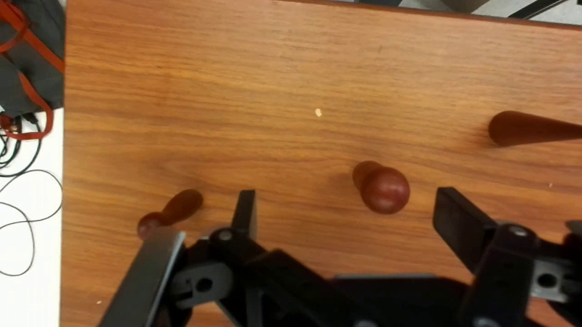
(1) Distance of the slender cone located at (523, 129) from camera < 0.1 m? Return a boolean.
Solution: False
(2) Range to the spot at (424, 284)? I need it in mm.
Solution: ~93 mm.
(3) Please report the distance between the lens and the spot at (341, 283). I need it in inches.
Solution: ~3.7 in.
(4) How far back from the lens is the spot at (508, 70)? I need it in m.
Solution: ~0.229 m.
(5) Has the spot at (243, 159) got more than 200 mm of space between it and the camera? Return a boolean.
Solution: True
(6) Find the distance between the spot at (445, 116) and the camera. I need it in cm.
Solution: ~23.7 cm.
